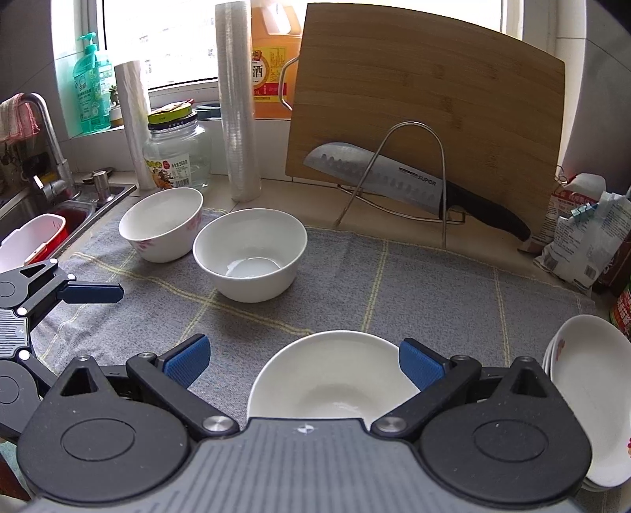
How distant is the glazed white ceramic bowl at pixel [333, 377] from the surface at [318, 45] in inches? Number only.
14.5

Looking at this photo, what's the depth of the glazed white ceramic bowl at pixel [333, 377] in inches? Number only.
7.7

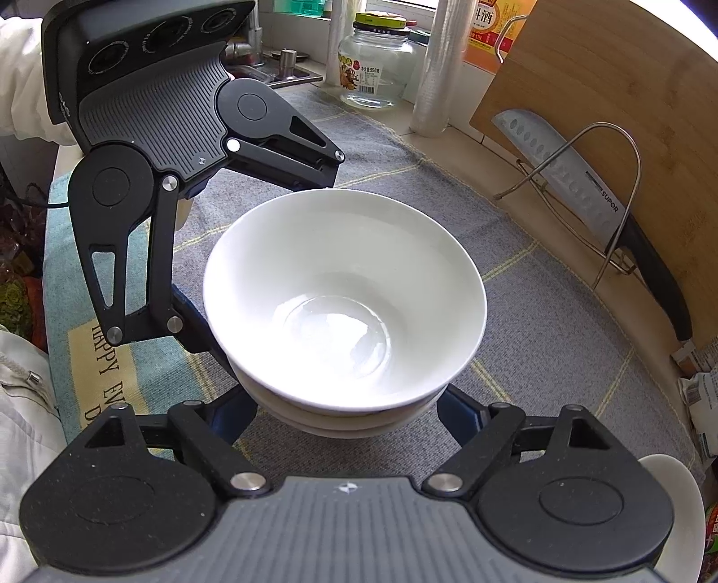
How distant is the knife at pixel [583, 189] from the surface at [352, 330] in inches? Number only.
10.5

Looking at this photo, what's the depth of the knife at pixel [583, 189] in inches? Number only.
9.5

